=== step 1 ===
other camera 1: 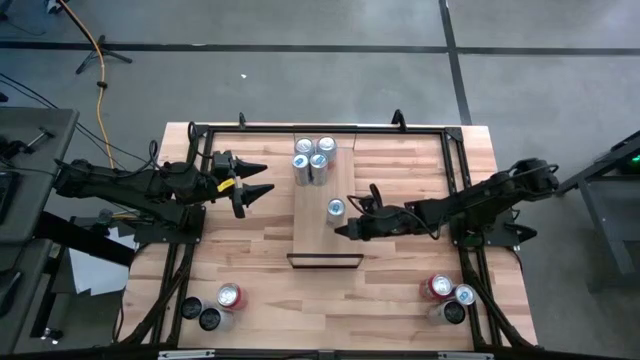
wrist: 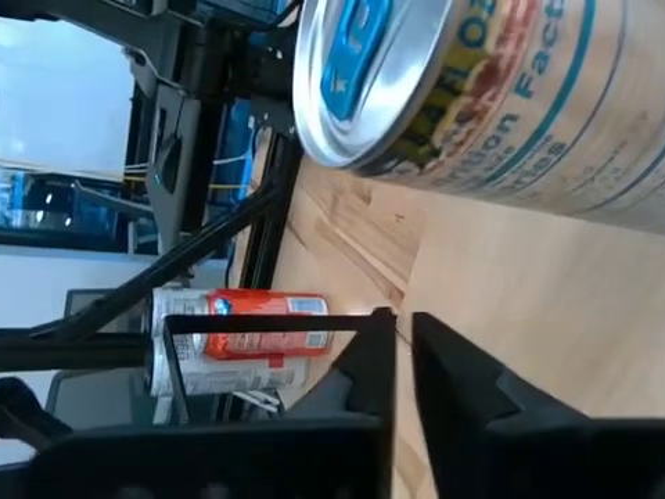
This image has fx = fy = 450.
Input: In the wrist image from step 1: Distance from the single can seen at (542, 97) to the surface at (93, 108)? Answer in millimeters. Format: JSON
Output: {"value_mm": 3164}
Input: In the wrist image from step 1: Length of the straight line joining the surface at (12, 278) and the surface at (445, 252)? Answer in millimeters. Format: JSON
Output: {"value_mm": 3420}
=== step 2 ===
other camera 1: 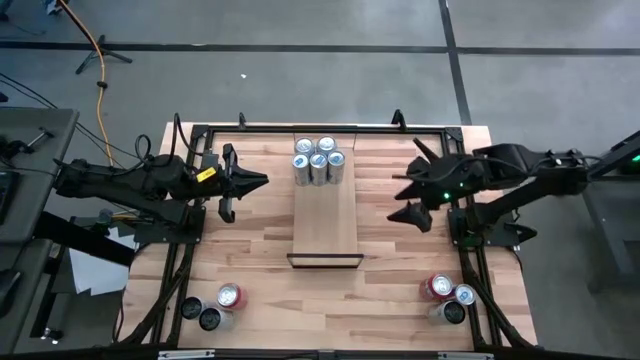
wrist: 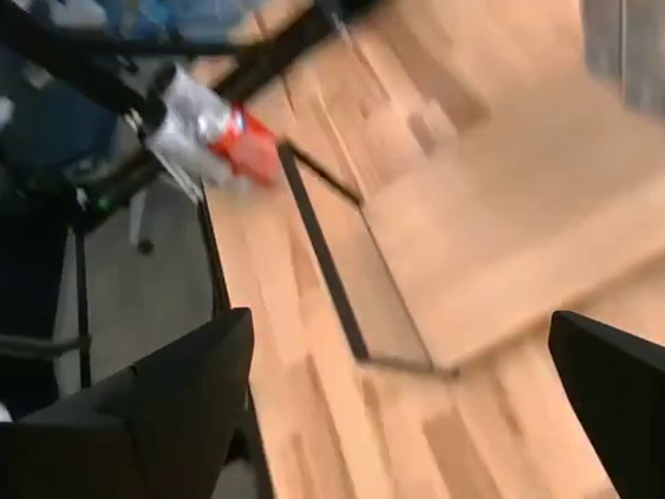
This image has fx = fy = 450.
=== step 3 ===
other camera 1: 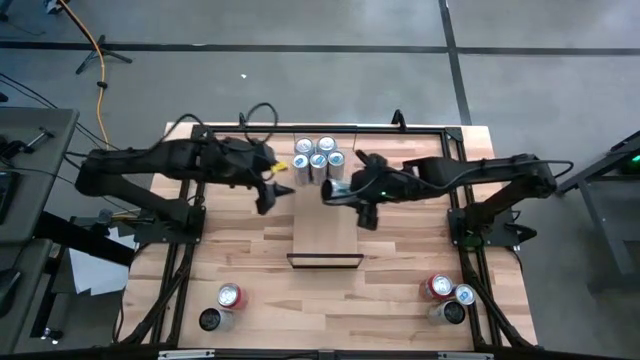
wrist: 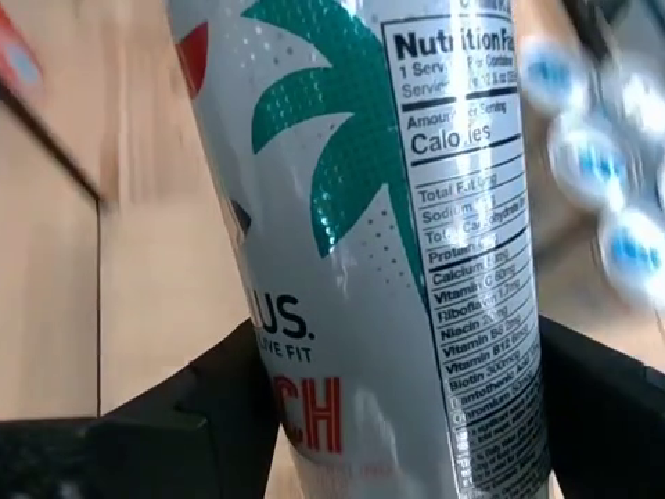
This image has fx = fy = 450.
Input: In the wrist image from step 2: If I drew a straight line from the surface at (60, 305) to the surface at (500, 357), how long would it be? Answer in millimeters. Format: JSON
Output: {"value_mm": 2532}
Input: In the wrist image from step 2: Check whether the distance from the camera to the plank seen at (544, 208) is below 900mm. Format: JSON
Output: {"value": true}
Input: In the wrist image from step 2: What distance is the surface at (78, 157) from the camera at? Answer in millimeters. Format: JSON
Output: {"value_mm": 1631}
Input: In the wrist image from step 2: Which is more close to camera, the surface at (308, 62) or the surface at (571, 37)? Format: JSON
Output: {"value": "surface at (571, 37)"}
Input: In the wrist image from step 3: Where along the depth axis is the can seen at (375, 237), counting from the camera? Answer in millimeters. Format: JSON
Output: {"value_mm": 62}
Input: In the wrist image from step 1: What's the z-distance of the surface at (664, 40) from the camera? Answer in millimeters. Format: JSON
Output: {"value_mm": 75}
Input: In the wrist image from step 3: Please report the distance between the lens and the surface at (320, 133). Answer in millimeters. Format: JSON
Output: {"value_mm": 60}
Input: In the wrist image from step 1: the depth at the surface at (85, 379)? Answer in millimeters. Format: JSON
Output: {"value_mm": 1986}
